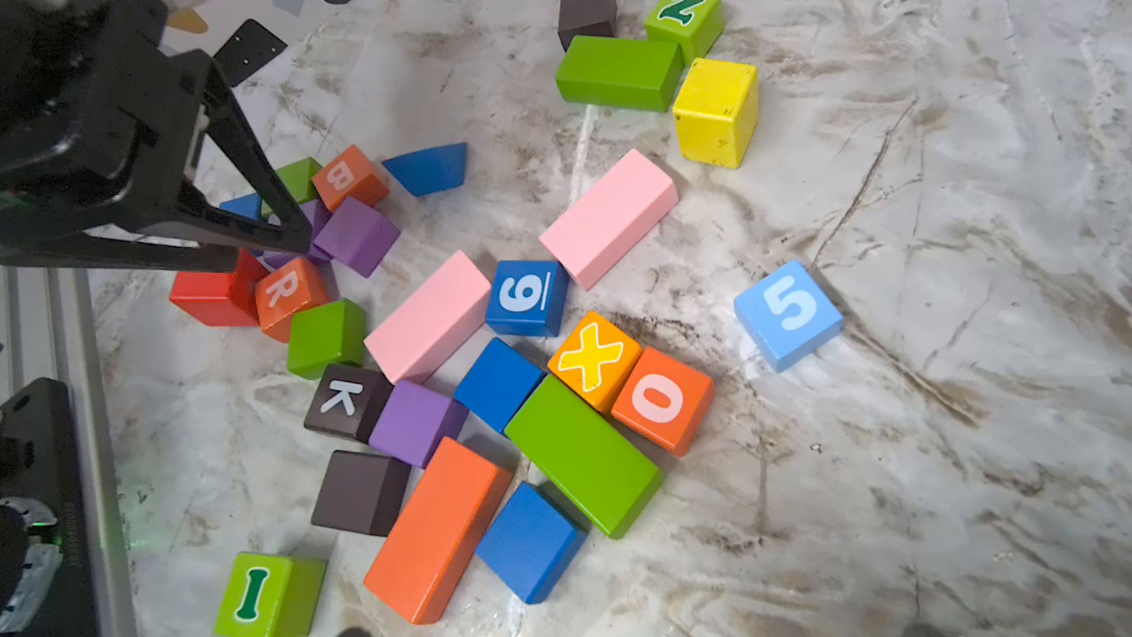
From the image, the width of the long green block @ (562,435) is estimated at 2.9 centimeters.
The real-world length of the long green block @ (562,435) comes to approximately 6.1 centimeters.
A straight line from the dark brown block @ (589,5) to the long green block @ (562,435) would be 22.1 centimeters long.
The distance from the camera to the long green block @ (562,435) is 20.6 centimeters.
